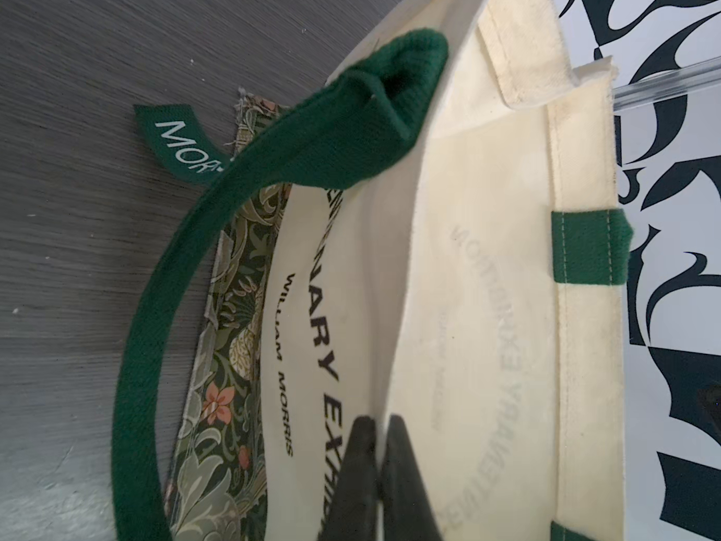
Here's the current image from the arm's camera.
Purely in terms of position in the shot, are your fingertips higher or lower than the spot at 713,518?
Higher
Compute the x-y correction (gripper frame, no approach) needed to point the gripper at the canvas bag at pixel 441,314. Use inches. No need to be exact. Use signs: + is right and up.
(+2, -2)
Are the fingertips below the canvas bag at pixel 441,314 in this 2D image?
Yes
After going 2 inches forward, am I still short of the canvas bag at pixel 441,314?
Yes
